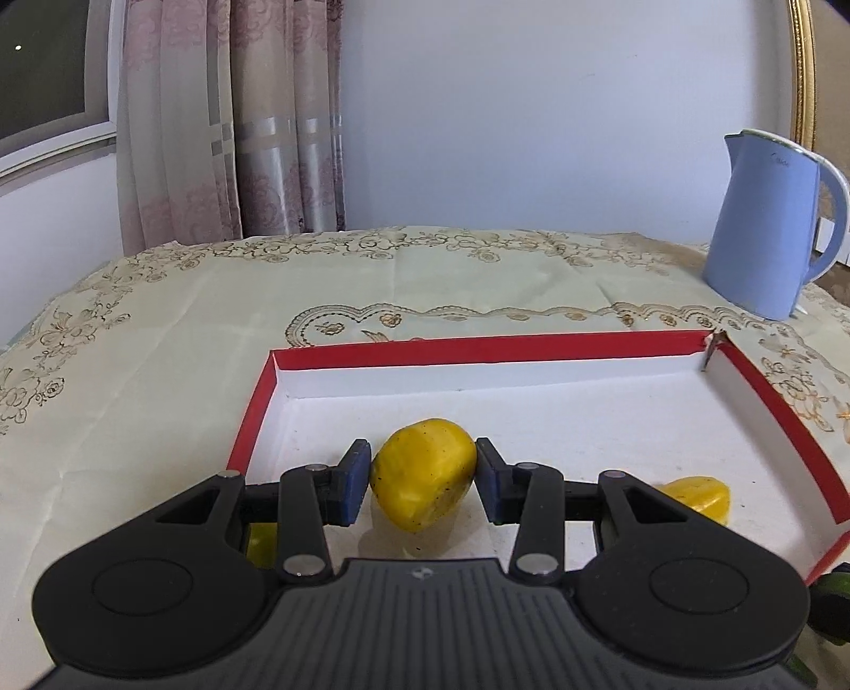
[request] what's the real distance the rounded yellow fruit at x=423, y=470 to the yellow fruit chunk at x=706, y=494
[reply] 13.3 cm
[request] How wide is the rounded yellow fruit at x=423, y=470, for grasping purposes?
[reply] 4.1 cm
[request] Tell me the distance from the viewpoint to the yellow fruit chunk at x=706, y=494.
[reply] 14.0 cm
